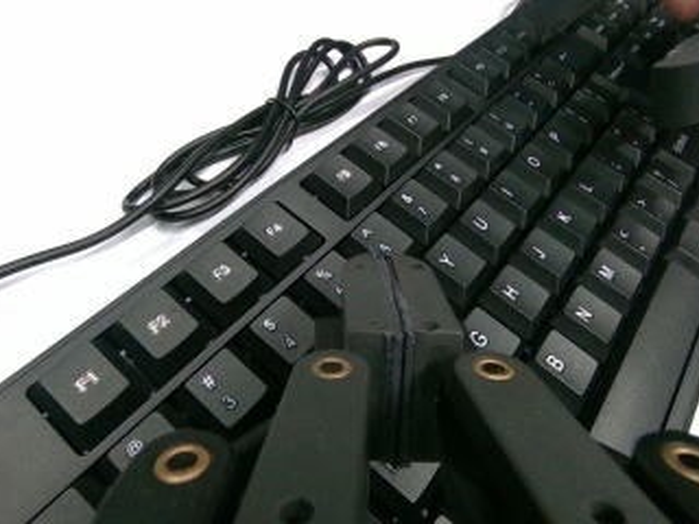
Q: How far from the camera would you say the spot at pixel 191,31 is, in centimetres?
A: 20.8 centimetres
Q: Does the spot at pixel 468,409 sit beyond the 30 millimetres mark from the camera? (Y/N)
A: Y
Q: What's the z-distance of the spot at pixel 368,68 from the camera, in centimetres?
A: 18.6 centimetres
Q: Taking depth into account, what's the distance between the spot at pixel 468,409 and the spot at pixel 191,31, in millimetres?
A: 208 millimetres
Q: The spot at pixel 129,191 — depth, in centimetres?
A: 15.4 centimetres
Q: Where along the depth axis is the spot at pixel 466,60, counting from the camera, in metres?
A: 0.189 metres
